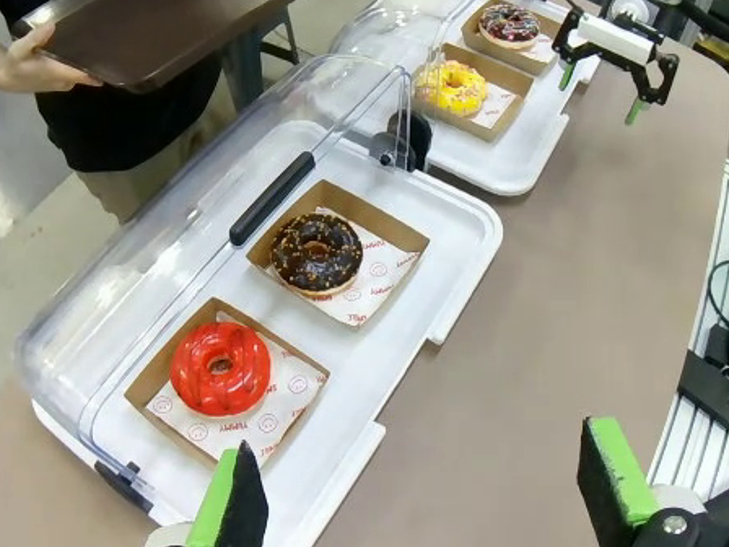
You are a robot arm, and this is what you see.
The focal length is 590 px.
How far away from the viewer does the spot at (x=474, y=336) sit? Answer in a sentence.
The distance from the camera to the spot at (x=474, y=336) comes out to 23.0 inches.
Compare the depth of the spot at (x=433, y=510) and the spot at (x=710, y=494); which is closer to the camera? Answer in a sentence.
Of the spot at (x=433, y=510) and the spot at (x=710, y=494), the lower depth value goes to the spot at (x=433, y=510).
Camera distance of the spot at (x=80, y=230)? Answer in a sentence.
The distance between the lens and the spot at (x=80, y=230) is 61.2 inches.
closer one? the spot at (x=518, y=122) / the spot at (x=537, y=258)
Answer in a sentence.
Looking at the spot at (x=518, y=122) and the spot at (x=537, y=258), the camera sits closer to the spot at (x=537, y=258).
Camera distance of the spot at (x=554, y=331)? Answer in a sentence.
Seen from the camera, the spot at (x=554, y=331) lies at a depth of 23.3 inches.
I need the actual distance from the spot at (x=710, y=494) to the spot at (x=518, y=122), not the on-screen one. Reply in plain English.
Straight-line distance, the spot at (x=710, y=494) to the spot at (x=518, y=122): 21.9 inches.
